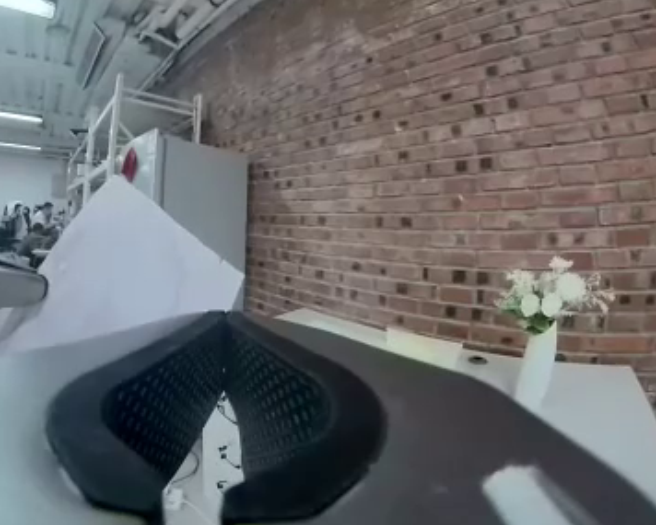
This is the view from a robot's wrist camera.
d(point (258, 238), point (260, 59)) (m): 1.05
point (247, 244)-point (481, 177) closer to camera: point (481, 177)
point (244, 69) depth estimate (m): 1.37
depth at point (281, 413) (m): 0.08
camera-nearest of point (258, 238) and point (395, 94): point (395, 94)
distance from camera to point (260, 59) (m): 1.30
